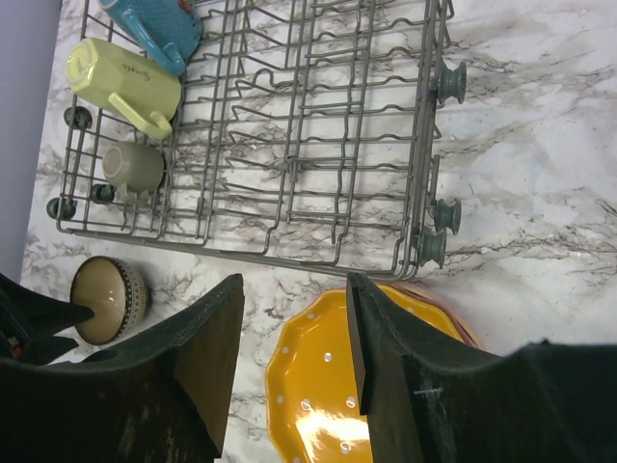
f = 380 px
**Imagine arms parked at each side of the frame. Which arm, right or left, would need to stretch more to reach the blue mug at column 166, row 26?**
right

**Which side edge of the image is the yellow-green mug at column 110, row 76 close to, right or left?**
left

